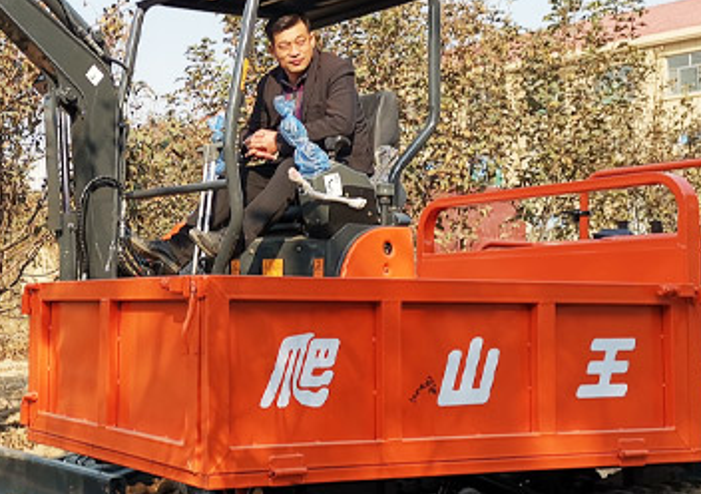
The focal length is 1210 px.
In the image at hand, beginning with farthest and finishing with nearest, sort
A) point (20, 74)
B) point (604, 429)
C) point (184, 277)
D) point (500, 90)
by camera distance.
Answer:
1. point (500, 90)
2. point (20, 74)
3. point (604, 429)
4. point (184, 277)

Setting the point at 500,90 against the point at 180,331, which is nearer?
the point at 180,331

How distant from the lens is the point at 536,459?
455 cm

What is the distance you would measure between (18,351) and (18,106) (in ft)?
23.8

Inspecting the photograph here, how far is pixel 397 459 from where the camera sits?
4222 millimetres

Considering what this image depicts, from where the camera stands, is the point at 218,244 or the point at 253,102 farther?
the point at 253,102

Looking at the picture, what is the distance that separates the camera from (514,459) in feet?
14.7

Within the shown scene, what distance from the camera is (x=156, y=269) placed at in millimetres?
5587

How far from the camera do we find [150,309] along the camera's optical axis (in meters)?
4.35

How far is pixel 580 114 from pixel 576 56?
22.6 inches

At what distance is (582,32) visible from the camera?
10.5 m

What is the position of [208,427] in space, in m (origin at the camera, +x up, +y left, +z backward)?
(-0.58, 0.46, -3.85)

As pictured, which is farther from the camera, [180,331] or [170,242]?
[170,242]

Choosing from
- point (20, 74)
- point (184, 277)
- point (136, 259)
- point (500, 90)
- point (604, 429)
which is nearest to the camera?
point (184, 277)

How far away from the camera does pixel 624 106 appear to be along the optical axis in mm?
10532

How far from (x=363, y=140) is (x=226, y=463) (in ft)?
6.49

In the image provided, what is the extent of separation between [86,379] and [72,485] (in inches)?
16.7

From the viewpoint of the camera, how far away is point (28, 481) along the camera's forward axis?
5077mm

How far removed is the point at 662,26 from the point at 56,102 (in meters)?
34.4

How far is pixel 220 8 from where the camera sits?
6.08 meters

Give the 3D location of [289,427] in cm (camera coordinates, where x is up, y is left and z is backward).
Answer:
(-60, 20, -402)

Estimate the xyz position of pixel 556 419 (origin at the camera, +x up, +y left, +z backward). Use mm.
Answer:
(-654, -780, -4634)

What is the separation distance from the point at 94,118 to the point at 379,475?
2.48 meters
